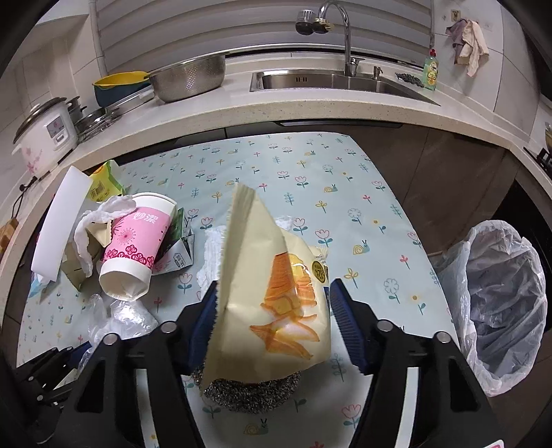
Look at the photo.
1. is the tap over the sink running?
no, it's off
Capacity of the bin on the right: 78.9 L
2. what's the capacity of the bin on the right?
The bin on the right holds 78.9 L.
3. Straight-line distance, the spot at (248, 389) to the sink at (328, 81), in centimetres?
96.2
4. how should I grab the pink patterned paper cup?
Close gently around its sides so the paper doesn't get crushed.
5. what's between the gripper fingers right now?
a crumpled cream packet with orange print
